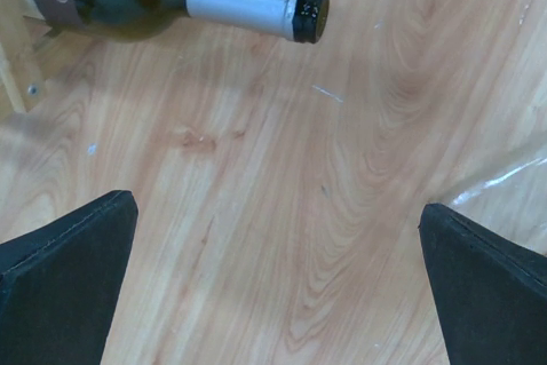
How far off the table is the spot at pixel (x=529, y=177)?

0.000 meters

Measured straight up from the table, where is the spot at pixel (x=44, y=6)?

0.101 meters

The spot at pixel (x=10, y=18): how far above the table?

0.114 meters

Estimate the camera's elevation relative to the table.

0.324 meters

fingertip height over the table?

0.177 meters

